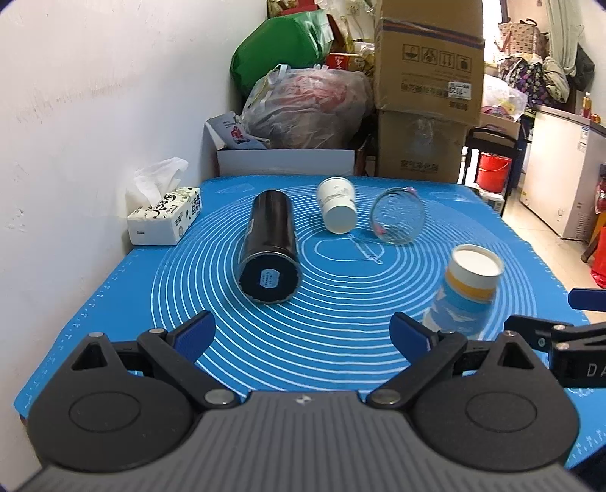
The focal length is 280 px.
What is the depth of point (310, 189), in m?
0.613
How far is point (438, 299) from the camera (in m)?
0.243
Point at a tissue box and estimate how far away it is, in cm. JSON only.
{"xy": [161, 224], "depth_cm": 39.4}
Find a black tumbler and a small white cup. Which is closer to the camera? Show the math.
Black tumbler: pixel (270, 270), depth ≈ 28.8 cm
Small white cup: pixel (335, 192), depth ≈ 43.9 cm
Compare the depths: 28.8 < 43.9
Answer: black tumbler
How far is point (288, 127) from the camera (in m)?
0.704
